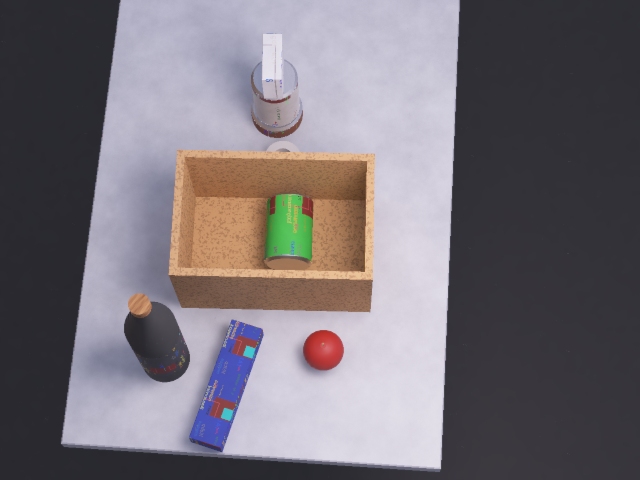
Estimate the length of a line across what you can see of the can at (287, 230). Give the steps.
Real size ≈ 7.2 cm
Edge pixels: (266, 230), (312, 231)
Size in pixels = √((312 - 266)² + (231 - 230)²) = 46 px
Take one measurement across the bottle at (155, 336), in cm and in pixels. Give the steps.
Real size ≈ 7.2 cm
Edge pixels: (132, 348), (178, 325)
Size in pixels = √((178 - 132)² + (348 - 325)²) = 51 px
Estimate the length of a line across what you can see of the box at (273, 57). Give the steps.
Real size ≈ 9.9 cm
Edge pixels: (273, 34), (273, 98)
Size in pixels = 98 - 34 = 64 px
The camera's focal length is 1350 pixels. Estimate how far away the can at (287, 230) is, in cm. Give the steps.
Depth = focal length · real size / size in pixels = 1350 · 7.2 / 46 = 211.3 cm
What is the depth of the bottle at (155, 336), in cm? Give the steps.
Depth = focal length · real size / size in pixels = 1350 · 7.2 / 51 = 190.6 cm
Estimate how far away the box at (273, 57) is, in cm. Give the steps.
Depth = focal length · real size / size in pixels = 1350 · 9.9 / 64 = 208.8 cm
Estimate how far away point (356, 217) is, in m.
2.192
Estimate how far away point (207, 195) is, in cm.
220.1
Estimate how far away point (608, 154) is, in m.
3.060
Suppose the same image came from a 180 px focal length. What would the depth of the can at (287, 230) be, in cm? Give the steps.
Depth = focal length · real size / size in pixels = 180 · 7.2 / 46 = 28.2 cm
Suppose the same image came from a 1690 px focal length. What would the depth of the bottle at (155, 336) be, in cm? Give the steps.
Depth = focal length · real size / size in pixels = 1690 · 7.2 / 51 = 238.6 cm
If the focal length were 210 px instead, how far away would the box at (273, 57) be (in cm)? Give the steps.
Depth = focal length · real size / size in pixels = 210 · 9.9 / 64 = 32.5 cm
